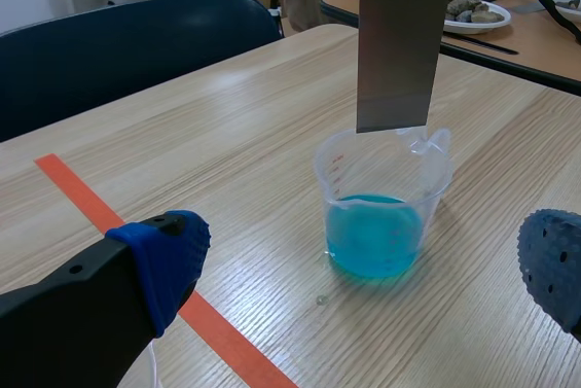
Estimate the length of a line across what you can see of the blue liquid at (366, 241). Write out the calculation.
Real span ≈ 6.8 cm
Opposite edges: (327, 241), (420, 241)
Span in pixels = 420 − 327 = 93 px
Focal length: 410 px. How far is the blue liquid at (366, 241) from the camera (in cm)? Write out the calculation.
Depth = focal length × real span / span in pixels = 410 × 6.8 / 93 = 30.0 cm
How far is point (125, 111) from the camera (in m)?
0.500
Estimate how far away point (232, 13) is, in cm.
64.6
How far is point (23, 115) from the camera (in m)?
0.482
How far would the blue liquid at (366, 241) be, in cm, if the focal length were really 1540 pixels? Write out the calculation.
Depth = focal length × real span / span in pixels = 1540 × 6.8 / 93 = 112.6 cm
